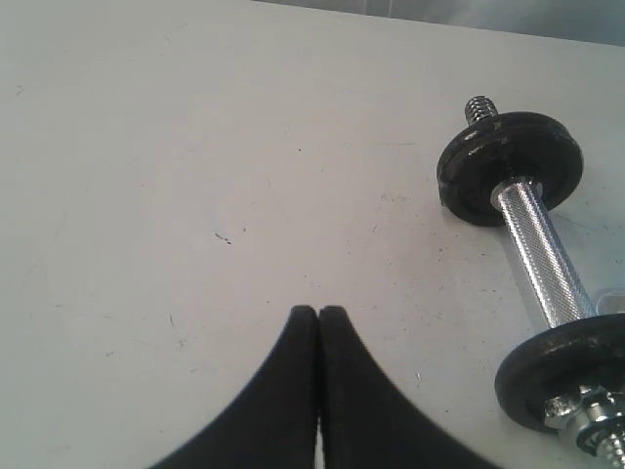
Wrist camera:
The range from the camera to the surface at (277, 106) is 46.1 centimeters.
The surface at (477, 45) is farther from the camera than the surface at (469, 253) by 29.7 centimeters.
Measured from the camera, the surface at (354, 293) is 30.3 centimeters away.
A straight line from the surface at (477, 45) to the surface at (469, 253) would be 40.3 centimeters long.
